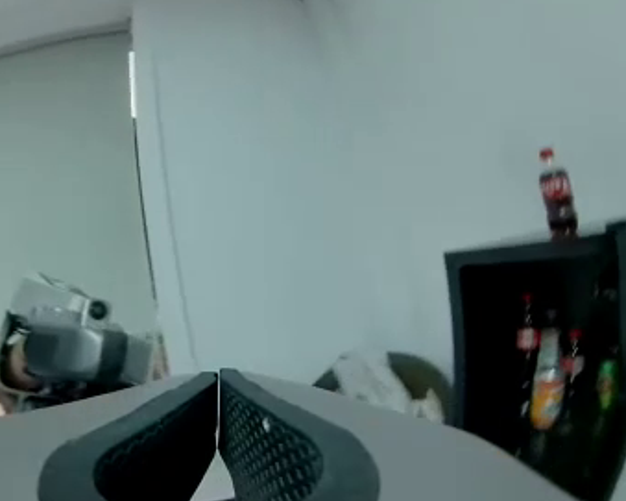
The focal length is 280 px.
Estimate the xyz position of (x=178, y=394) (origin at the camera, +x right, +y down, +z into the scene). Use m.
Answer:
(-0.041, 0.048, 0.078)

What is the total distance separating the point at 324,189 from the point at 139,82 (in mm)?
961

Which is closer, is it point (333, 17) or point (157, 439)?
point (157, 439)

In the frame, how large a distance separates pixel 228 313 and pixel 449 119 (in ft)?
3.487

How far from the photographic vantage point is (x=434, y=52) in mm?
954

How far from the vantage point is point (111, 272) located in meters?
0.897

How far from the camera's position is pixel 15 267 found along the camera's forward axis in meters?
0.723

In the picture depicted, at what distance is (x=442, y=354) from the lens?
1.050 metres

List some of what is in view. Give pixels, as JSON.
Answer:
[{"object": "bottle", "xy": [556, 195]}]

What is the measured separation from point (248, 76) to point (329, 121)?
44.4 centimetres

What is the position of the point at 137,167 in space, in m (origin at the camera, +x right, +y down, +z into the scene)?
(-0.694, -0.348, 0.948)

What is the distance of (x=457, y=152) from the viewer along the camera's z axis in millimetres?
973

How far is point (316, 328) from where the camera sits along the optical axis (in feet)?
3.773

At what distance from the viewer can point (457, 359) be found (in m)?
0.584

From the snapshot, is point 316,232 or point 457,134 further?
point 316,232

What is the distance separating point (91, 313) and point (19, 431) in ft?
0.681

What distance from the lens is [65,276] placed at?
0.816 m
